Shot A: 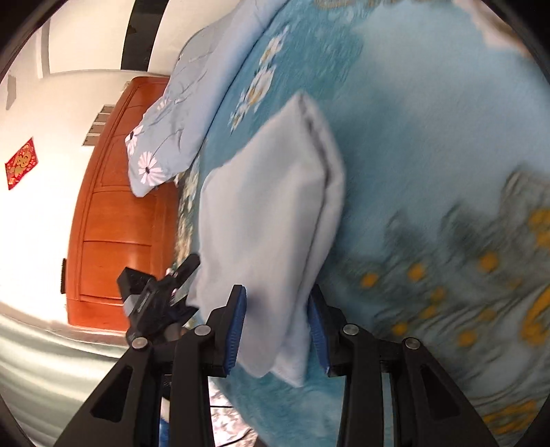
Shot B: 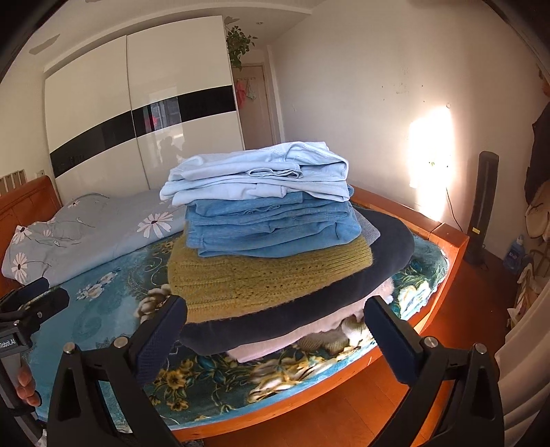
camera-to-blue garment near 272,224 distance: 26.3 centimetres
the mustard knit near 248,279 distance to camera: 26.3 centimetres
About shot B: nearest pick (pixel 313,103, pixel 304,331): pixel 304,331
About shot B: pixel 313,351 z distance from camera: 34.3 centimetres
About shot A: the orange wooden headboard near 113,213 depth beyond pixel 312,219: 70.4 centimetres
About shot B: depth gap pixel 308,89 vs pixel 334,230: 212.7 centimetres
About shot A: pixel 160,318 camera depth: 24.2 centimetres
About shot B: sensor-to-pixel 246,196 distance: 23.6 centimetres
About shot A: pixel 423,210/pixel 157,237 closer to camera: pixel 423,210
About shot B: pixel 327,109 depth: 229.3 centimetres
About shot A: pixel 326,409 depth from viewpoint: 10.3 centimetres
